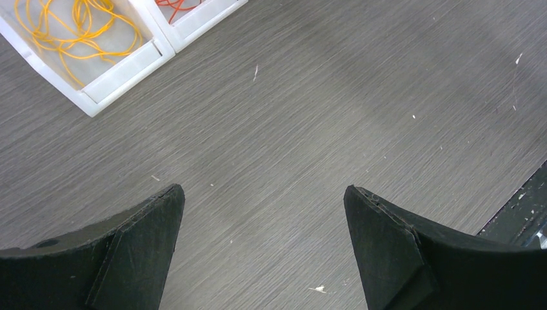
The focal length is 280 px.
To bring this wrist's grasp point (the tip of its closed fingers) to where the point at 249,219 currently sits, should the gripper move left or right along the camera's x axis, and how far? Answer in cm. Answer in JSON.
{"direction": "left", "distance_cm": 2.7}

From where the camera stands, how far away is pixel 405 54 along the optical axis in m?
0.425

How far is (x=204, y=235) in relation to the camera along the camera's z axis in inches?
13.22

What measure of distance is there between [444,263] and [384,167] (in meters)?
0.345

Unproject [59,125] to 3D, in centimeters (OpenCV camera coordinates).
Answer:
(-25.1, -3.5, 32.4)

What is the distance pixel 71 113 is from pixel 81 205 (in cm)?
10.9

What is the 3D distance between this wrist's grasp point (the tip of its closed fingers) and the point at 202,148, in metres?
0.220

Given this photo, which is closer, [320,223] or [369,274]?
[369,274]

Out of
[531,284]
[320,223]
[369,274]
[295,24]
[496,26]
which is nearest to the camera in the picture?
[531,284]

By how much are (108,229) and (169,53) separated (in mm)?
291

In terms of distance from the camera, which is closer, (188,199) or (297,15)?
(188,199)

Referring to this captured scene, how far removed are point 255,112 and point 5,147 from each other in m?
0.288

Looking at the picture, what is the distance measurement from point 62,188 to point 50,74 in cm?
12.9

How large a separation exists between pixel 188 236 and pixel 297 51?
286 millimetres

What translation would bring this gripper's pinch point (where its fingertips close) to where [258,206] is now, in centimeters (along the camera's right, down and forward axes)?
(-1.5, 4.6, 20.3)

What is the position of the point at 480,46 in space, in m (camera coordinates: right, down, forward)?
(0.342, -0.180, 0.455)

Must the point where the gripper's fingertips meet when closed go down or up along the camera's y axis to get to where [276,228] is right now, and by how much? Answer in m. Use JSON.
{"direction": "down", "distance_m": 0.074}

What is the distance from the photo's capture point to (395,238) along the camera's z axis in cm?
9.1

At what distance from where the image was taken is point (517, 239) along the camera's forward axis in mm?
412

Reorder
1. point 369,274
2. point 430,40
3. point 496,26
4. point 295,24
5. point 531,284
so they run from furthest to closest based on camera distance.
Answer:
1. point 496,26
2. point 430,40
3. point 295,24
4. point 369,274
5. point 531,284

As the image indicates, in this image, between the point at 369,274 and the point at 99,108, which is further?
the point at 99,108

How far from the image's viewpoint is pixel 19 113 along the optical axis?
0.318 metres

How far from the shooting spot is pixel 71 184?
12.50 inches

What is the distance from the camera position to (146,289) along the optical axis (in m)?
0.101

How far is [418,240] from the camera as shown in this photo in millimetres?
78

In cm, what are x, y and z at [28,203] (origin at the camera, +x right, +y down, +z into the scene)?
(-27.3, 5.4, 30.7)

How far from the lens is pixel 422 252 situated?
0.076 meters
